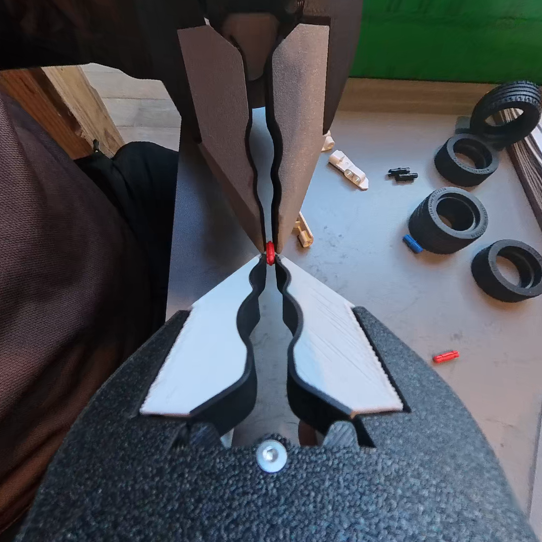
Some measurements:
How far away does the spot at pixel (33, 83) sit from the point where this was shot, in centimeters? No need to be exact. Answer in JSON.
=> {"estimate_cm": 58}
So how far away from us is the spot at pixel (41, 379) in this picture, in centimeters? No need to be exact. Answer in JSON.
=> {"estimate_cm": 14}
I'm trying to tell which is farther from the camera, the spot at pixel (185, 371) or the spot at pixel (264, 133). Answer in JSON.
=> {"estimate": "spot at pixel (264, 133)"}
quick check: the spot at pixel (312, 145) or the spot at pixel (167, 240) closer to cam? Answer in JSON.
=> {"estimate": "spot at pixel (312, 145)"}
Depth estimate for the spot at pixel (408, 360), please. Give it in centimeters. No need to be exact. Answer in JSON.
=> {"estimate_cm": 8}
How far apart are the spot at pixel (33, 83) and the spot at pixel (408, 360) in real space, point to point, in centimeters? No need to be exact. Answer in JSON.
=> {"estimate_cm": 85}
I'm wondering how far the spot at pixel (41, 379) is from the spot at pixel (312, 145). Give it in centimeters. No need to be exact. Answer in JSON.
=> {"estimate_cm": 19}
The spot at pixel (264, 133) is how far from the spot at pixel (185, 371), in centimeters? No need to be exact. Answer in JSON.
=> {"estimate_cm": 21}
